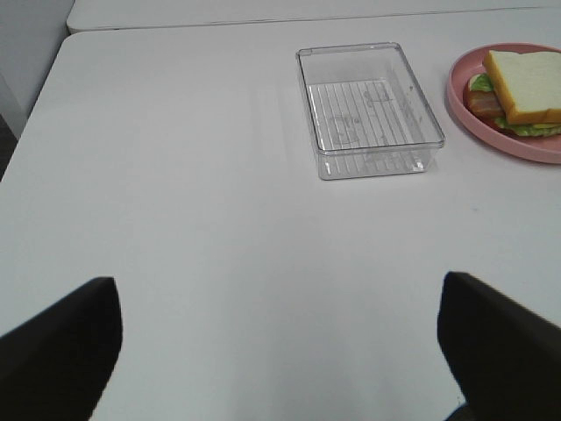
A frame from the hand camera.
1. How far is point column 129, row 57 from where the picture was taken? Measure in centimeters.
63.2 cm, roughly.
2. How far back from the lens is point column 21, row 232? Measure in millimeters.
The depth is 434 mm.
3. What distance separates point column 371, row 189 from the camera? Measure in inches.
Estimated at 18.4 in.
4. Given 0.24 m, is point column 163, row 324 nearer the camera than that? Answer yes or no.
No.
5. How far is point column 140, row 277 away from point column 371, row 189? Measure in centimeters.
About 25.1 cm, straight-line.
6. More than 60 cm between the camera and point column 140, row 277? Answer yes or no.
No.
